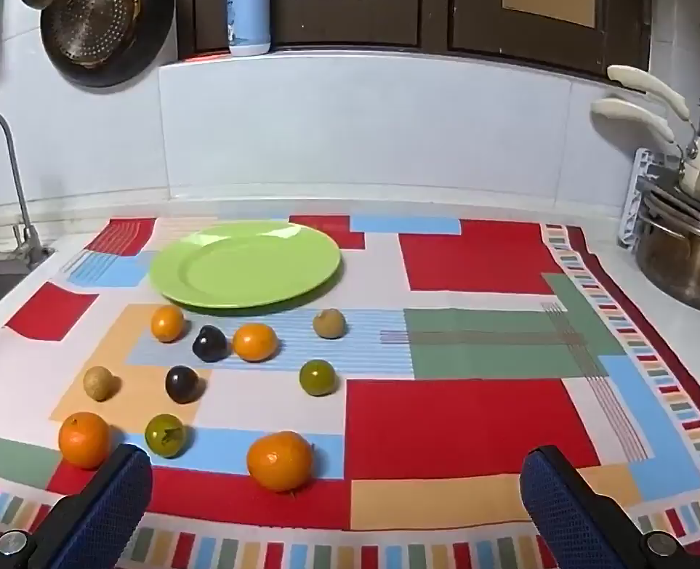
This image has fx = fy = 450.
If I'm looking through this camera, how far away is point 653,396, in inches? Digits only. 12.9
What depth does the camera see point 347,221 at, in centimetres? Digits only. 62.0
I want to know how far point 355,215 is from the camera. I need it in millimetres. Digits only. 628
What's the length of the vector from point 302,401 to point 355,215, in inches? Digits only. 14.0
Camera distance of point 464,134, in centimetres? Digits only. 59.0
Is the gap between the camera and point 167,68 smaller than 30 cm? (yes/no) no
